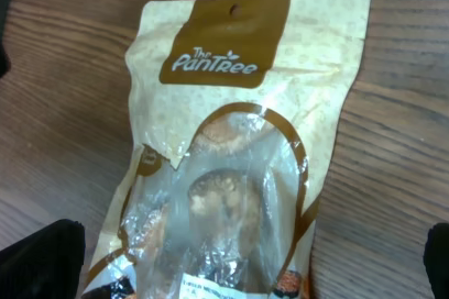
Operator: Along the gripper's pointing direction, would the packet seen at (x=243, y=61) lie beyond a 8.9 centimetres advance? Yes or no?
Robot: Yes.
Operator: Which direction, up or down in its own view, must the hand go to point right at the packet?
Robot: up
